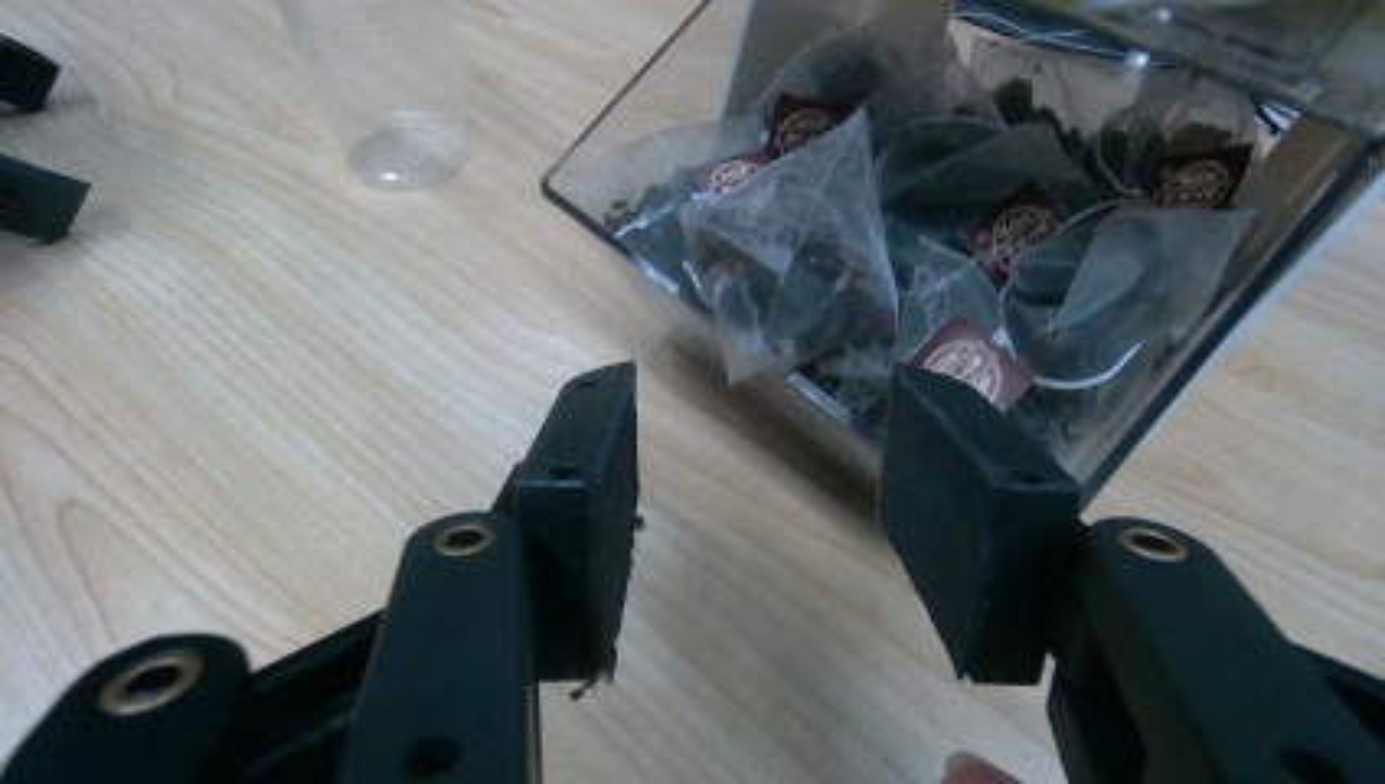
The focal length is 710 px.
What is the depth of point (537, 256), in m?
0.263
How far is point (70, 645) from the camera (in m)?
0.166
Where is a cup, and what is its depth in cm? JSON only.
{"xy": [377, 47], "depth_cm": 23.5}
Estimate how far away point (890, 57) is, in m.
0.177
